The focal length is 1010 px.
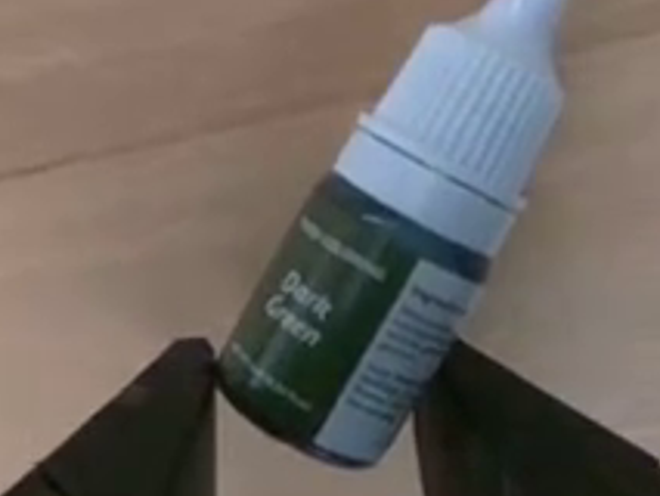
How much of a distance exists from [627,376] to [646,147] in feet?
0.09

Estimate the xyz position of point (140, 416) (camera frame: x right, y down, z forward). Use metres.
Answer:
(-0.015, 0.013, 0.080)

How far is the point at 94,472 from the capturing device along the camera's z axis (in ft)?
0.23

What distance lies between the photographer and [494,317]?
11.4cm

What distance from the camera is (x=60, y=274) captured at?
0.372 feet

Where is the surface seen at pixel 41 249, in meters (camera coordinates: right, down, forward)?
(-0.033, 0.000, 0.112)

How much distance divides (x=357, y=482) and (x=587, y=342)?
0.102ft

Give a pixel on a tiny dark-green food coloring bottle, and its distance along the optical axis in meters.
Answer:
(391, 255), 0.093 meters

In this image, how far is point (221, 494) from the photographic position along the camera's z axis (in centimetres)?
12.2

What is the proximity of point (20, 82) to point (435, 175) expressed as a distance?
4.7cm

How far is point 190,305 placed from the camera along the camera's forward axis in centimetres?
11.4

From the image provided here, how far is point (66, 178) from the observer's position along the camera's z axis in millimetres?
110

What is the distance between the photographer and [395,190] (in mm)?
93

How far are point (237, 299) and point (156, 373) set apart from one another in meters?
0.03

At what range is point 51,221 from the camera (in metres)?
0.11
